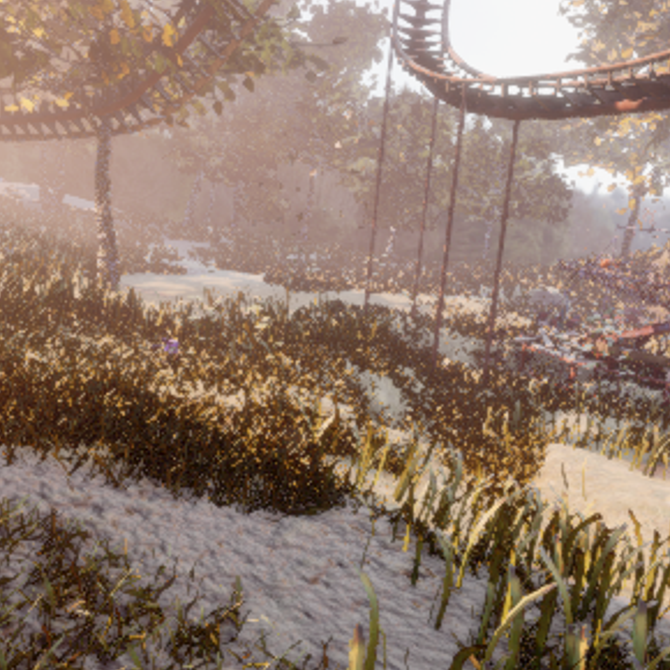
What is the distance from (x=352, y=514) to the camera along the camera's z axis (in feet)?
29.3

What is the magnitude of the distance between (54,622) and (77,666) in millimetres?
543

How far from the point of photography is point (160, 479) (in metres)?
8.60

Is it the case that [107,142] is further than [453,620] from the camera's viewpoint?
Yes

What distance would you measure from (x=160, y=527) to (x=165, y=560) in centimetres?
74

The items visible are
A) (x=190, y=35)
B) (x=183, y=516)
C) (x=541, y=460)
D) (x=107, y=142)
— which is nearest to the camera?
(x=183, y=516)

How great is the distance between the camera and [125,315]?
23093 mm

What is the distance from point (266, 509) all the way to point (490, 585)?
3.08 meters

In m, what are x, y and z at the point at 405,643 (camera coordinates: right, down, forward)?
(0.55, 2.49, 6.00)

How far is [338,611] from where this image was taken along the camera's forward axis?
6.29m

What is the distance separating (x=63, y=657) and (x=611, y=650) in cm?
437

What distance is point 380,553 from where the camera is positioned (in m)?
7.84

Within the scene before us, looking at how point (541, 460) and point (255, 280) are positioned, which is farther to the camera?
point (255, 280)

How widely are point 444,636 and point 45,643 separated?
10.6ft

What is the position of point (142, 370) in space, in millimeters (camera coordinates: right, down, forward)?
(-4338, 813, 16315)

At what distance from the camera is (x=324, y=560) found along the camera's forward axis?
7319mm

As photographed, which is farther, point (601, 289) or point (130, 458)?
point (601, 289)

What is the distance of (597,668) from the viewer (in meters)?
6.11

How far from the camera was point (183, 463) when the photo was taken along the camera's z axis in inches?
332

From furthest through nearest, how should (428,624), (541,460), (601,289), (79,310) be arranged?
(601,289)
(79,310)
(541,460)
(428,624)

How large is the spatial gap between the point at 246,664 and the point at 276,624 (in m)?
0.67

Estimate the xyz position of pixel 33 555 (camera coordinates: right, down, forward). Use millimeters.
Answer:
(-2493, 1820, 5984)

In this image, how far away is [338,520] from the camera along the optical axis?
857 cm
